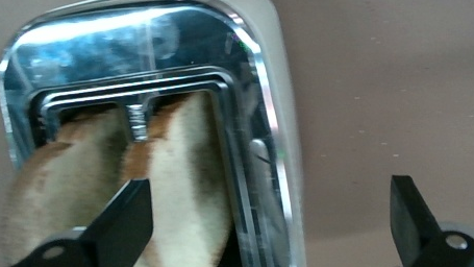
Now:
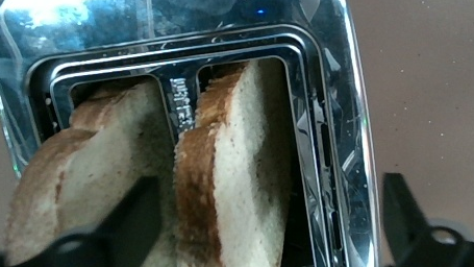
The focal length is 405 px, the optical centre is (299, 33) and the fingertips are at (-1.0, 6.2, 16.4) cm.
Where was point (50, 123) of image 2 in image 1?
[43, 138]
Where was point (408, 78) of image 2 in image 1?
[363, 105]
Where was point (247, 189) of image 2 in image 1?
[185, 189]
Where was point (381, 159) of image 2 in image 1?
[340, 175]
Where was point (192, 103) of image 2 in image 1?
[146, 124]
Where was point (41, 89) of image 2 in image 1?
[36, 112]
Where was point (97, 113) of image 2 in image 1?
[74, 130]
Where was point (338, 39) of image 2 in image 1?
[251, 78]
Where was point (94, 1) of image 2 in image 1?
[75, 49]
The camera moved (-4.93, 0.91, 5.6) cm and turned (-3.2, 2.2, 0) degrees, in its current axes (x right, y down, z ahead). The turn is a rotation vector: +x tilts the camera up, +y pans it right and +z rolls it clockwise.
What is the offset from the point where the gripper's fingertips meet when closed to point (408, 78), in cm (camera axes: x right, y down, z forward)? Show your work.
Same point in image 1: (363, 105)
Lens distortion: small
Corrected for the turn = (363, 105) rotated by (3.2, -2.2, 0) degrees = (347, 82)
Parallax in x = 347 − 408 = -61 px
Pixels from centre = 347 − 299 = 48 px
Depth = (focal length × move right − pixels from centre × move ahead) ÷ parallax = (405 × (-4.93) − 48 × 5.6) ÷ (-61) = (-1996.65 − 268.8) ÷ (-61) = -2265.45 ÷ (-61) = 37.1 cm
Right of the camera = (x − centre x) × depth ÷ focal length = (408 − 299) × 37.1 ÷ 405 = 10.0 cm
Down from the camera = (y − centre y) × depth ÷ focal length = (78 − 33) × 37.1 ÷ 405 = 4.1 cm
From the fingertips = (right, down, depth) − fingertips = (10.0, 4.1, 37.1) − (-1.0, 6.2, 16.4) = (11.0, -2.1, 20.7) cm
Between the fingers? no
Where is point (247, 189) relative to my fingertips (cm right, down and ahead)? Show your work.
Same point in image 1: (185, 189)
Lens distortion: small
Corrected for the turn = (185, 189) rotated by (3.2, -2.2, 0) degrees = (170, 165)
Parallax in x = 170 − 247 = -77 px
Pixels from centre = 170 − 299 = -129 px
Depth = (focal length × move right − pixels from centre × move ahead) ÷ parallax = (405 × (-4.93) − (-129) × 5.6) ÷ (-77) = (-1996.65 − (-722.4)) ÷ (-77) = -1274.25 ÷ (-77) = 16.5 cm
Right of the camera = (x − centre x) × depth ÷ focal length = (247 − 299) × 16.5 ÷ 405 = -2.1 cm
Down from the camera = (y − centre y) × depth ÷ focal length = (189 − 33) × 16.5 ÷ 405 = 6.4 cm
From the fingertips = (right, down, depth) − fingertips = (-2.1, 6.4, 16.5) − (-1.0, 6.2, 16.4) = (-1.1, 0.2, 0.1) cm
Between the fingers? yes
